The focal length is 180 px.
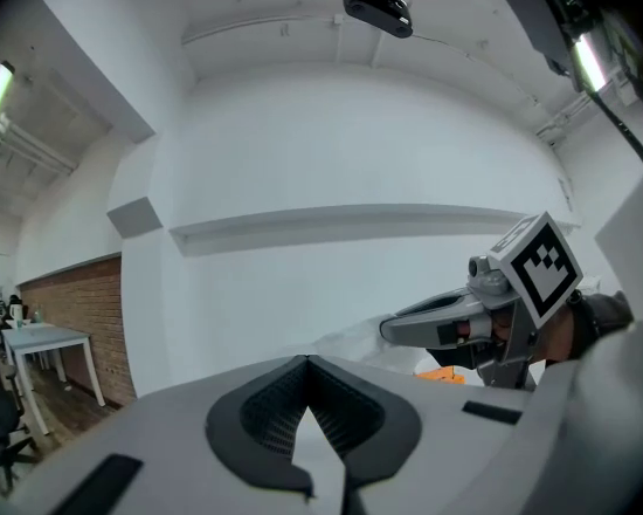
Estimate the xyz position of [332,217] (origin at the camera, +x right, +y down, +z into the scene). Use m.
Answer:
(0.070, -0.252, 1.094)

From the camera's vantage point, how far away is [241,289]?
986 mm

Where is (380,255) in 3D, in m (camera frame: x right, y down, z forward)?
(0.371, -0.013, 1.092)

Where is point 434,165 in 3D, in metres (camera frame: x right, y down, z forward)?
(0.796, -0.651, 1.078)

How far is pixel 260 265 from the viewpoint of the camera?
1.021 meters

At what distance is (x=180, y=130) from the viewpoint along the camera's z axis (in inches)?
37.67

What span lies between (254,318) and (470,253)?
161.8cm

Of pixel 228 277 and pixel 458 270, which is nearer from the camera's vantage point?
pixel 228 277

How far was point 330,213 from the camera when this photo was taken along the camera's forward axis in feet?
3.406

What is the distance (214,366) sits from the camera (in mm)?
881

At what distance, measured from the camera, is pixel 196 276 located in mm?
974

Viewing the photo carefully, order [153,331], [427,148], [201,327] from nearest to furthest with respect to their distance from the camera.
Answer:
[153,331], [201,327], [427,148]

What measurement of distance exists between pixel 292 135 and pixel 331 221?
0.623 m

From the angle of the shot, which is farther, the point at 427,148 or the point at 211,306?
the point at 427,148

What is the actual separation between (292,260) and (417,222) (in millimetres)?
891

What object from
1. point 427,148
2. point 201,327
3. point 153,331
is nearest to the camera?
point 153,331

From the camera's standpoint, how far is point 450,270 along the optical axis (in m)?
1.119

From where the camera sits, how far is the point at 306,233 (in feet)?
3.538

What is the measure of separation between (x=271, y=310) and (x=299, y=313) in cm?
16.7

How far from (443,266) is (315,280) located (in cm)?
90.3

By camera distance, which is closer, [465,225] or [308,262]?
[308,262]

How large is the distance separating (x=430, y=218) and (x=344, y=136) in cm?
82.0

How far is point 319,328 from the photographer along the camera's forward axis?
3.222 ft
